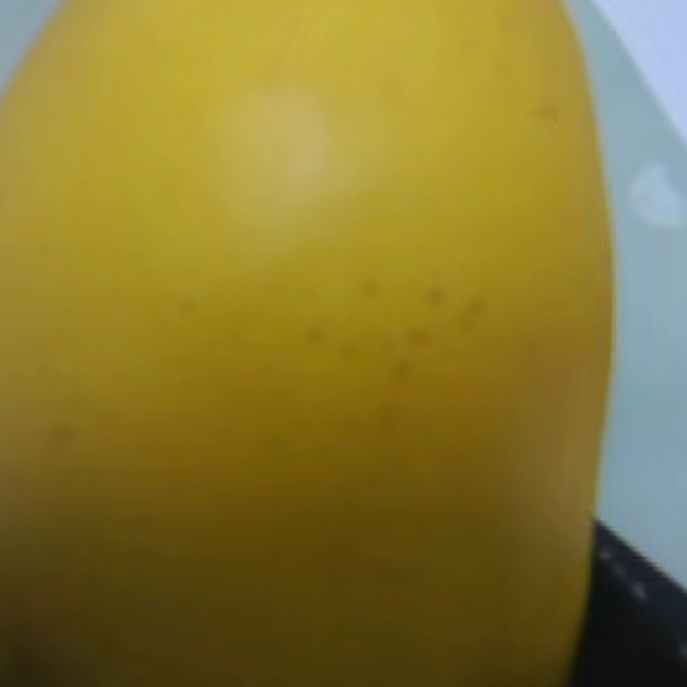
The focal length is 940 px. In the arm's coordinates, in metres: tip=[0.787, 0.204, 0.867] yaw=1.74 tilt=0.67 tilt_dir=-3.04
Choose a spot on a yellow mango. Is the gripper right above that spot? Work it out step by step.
Yellow mango: at (266, 318)
Where the gripper would land: (271, 580)
Gap right in the picture: about -0.005 m
Gap up in the picture: about 0.018 m
Picture right, in the arm's axes = (cos(yaw), sin(yaw)) = (cos(1.74), sin(1.74)) = (-0.168, 0.986)
Picture up, in the arm's axes = (-sin(yaw), cos(yaw)) = (-0.986, -0.168)
Move = gap right * picture right + gap up * picture up = -0.005 * (-0.168, 0.986) + 0.018 * (-0.986, -0.168) = (-0.017, -0.008) m
New position = tip + move = (0.787, 0.204) + (-0.017, -0.008) = (0.770, 0.196) m
Distance to move = sqrt((-0.017)^2 + (-0.008)^2) = 0.019 m
Lined up (within 0.02 m)? 0.019 < 0.02, so yes
